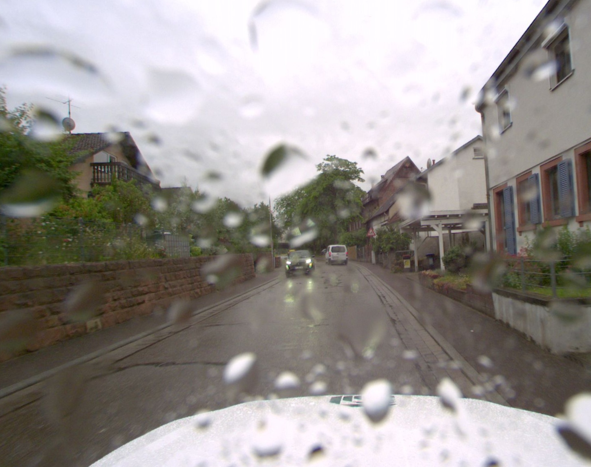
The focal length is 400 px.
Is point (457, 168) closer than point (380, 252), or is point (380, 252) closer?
point (457, 168)

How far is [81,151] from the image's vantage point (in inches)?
461

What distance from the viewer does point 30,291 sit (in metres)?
7.60

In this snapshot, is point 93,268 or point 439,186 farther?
point 439,186

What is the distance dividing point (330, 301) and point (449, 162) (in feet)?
58.8

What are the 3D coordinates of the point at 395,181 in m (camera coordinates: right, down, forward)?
(18.17, -9.21, 69.07)

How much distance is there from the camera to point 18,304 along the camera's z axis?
724cm

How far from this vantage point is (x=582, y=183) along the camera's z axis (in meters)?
8.18

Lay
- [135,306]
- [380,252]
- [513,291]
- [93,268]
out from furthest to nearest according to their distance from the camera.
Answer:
[380,252], [135,306], [93,268], [513,291]

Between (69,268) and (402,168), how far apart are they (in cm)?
6659

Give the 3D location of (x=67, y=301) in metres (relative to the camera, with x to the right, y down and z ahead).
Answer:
(-4.24, 1.30, 8.33)

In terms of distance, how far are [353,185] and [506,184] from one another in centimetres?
4942

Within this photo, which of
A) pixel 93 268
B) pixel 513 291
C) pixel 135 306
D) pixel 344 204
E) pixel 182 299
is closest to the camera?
pixel 513 291

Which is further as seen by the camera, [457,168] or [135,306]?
[457,168]

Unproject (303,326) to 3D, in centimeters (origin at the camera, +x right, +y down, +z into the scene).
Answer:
(21, 181, 780)

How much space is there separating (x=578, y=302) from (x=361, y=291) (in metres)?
9.04

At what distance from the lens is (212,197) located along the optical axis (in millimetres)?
19437

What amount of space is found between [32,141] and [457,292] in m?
10.1

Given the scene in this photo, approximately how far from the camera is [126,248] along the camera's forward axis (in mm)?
11934

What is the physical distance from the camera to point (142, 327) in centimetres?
899

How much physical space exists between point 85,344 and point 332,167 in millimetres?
56305

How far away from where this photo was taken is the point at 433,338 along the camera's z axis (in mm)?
6114

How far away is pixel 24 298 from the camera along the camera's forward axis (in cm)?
746
